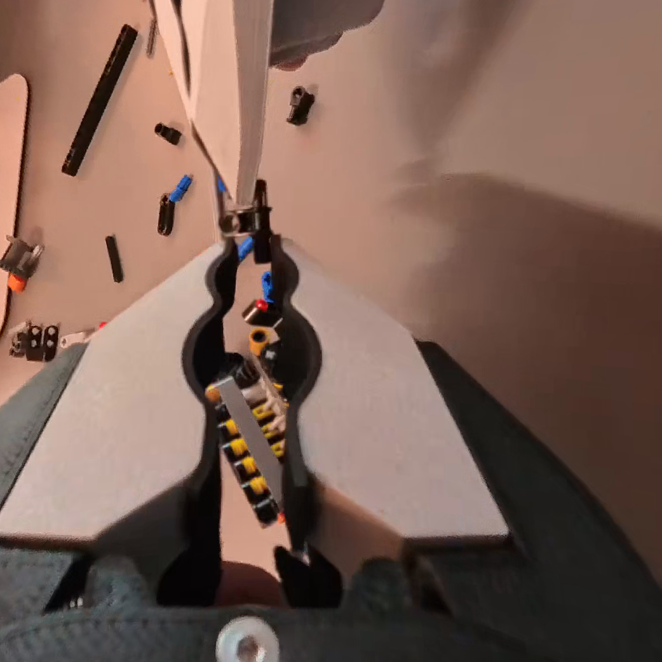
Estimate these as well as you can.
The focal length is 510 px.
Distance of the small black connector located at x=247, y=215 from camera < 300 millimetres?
yes
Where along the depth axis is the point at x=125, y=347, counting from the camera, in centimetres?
8.9 centimetres or so.
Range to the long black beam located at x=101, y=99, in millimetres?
Close to 302 millimetres.
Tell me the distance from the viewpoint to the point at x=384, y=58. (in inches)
8.3 inches from the camera.
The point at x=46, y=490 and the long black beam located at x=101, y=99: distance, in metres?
Around 0.313 metres.
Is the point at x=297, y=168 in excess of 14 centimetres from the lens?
yes
